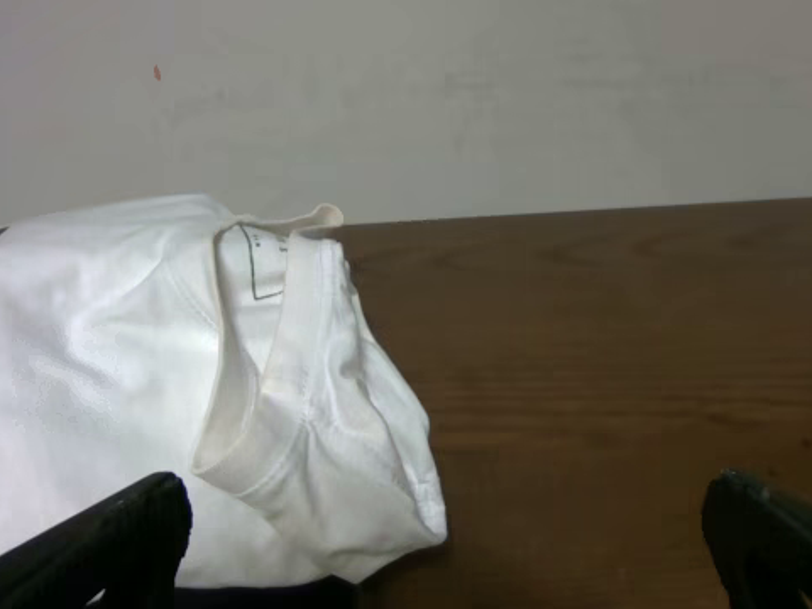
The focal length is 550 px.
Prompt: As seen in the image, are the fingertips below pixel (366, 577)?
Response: no

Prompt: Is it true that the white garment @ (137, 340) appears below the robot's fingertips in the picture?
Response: no

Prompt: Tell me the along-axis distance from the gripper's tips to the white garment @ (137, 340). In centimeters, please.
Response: 10.4

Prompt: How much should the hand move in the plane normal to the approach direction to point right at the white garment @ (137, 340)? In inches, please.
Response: left: 4.5; down: 1.1

